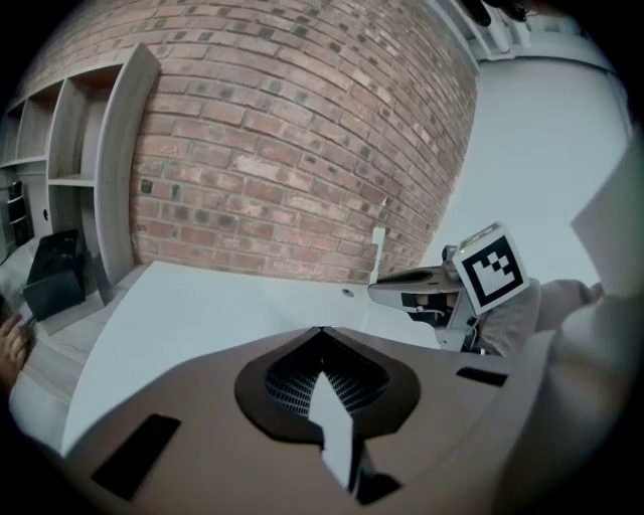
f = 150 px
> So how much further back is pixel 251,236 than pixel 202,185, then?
approx. 118 millimeters
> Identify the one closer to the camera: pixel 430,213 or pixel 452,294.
pixel 452,294
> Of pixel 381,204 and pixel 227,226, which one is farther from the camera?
pixel 381,204
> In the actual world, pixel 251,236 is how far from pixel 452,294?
approx. 484 millimeters
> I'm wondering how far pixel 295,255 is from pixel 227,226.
approx. 239 millimeters
